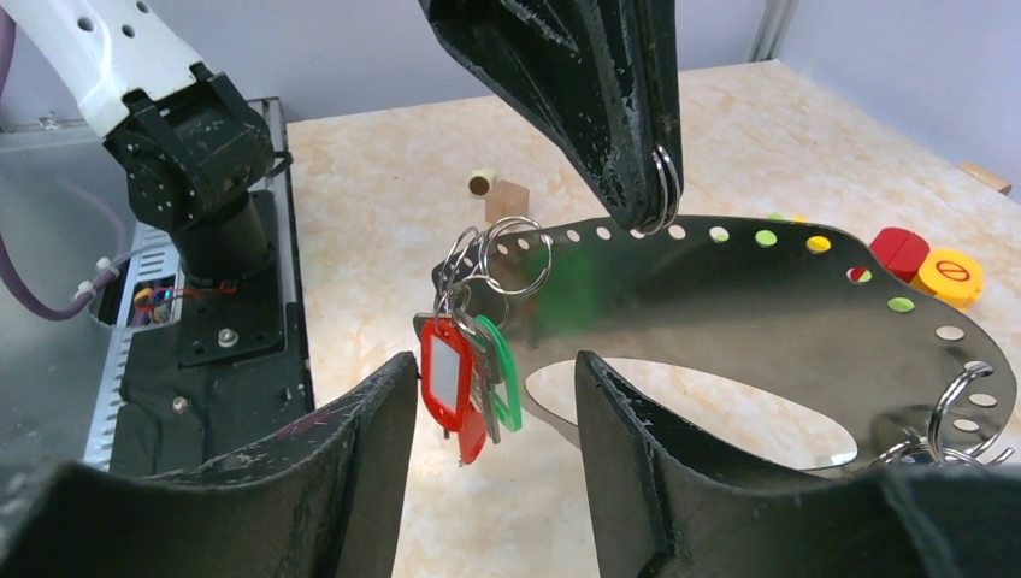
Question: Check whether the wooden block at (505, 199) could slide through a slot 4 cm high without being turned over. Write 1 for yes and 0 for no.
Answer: 1

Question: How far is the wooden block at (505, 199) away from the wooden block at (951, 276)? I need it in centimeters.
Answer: I get 36.3 cm.

